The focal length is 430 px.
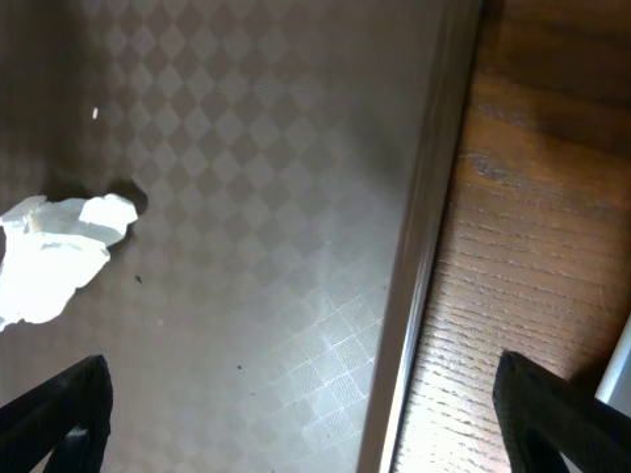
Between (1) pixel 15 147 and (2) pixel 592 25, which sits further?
(1) pixel 15 147

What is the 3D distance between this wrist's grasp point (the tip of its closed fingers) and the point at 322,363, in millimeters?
97

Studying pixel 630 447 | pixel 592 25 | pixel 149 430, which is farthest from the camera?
pixel 149 430

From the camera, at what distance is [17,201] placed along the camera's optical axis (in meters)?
0.252

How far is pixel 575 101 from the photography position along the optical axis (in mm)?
141

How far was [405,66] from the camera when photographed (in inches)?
6.22

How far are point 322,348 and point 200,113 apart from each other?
0.394 ft

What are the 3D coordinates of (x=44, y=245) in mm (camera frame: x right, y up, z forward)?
(-139, -4, 215)

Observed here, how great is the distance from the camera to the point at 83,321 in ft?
0.803

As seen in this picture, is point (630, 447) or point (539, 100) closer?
point (630, 447)

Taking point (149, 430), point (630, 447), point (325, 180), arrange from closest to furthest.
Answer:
point (630, 447) → point (325, 180) → point (149, 430)

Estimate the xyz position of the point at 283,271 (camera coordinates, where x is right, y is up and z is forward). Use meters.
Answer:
(-0.014, -0.015, 0.190)

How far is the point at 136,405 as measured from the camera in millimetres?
238

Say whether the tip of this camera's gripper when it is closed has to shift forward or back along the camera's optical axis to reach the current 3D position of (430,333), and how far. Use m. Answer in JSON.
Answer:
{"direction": "forward", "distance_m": 0.075}

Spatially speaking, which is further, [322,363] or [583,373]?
[322,363]

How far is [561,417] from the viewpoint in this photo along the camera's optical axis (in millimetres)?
79

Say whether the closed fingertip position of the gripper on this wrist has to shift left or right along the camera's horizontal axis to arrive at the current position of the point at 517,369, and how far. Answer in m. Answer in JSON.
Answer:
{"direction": "right", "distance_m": 0.047}

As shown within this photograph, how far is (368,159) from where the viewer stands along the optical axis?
16.9 centimetres

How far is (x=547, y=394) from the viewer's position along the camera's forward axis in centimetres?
8.3

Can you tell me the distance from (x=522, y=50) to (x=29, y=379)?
327 mm

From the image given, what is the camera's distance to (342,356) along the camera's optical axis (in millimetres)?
185

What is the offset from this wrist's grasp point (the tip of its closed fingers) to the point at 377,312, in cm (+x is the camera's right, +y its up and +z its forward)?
(2.8, 0.3, 8.1)

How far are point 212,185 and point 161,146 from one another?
0.035 metres

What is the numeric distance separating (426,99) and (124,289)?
18.0cm

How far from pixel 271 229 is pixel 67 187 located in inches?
5.10

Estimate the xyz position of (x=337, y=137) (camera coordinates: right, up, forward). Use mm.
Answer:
(9, 40, 172)

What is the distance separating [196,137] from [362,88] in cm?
8.1
